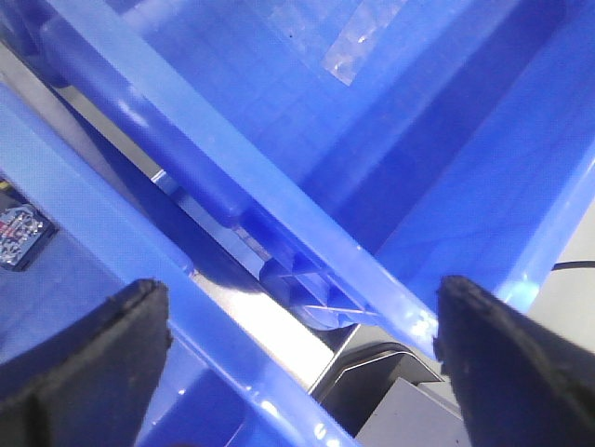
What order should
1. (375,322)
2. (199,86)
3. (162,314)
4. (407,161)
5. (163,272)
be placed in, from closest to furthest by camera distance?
(162,314) → (163,272) → (375,322) → (199,86) → (407,161)

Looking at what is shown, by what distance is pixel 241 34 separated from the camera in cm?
36.9

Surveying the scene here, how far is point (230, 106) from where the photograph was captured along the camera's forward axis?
13.95 inches

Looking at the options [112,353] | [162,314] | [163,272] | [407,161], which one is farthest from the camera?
[407,161]

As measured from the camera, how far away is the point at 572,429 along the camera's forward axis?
70 mm

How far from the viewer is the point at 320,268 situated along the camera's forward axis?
0.193 m

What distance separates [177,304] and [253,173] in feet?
0.181

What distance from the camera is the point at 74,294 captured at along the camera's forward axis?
290 millimetres

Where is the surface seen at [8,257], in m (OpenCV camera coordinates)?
(-0.162, 0.030, 0.259)

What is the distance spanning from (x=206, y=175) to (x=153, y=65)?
0.046 m

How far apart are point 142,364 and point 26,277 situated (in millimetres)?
224

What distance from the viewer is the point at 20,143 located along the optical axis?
0.152m

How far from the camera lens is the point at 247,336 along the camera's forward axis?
163 millimetres

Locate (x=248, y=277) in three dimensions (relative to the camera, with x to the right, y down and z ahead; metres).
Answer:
(-0.034, 0.050, 0.315)

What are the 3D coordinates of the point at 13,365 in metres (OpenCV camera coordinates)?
(-0.045, 0.025, 0.073)

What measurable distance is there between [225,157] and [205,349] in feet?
0.228

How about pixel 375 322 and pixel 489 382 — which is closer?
pixel 489 382

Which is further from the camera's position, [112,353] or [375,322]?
[375,322]

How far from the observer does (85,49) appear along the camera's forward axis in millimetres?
180

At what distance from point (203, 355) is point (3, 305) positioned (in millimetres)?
187

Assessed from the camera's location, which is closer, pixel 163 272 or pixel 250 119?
pixel 163 272

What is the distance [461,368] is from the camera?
105 millimetres

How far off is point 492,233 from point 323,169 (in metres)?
0.159
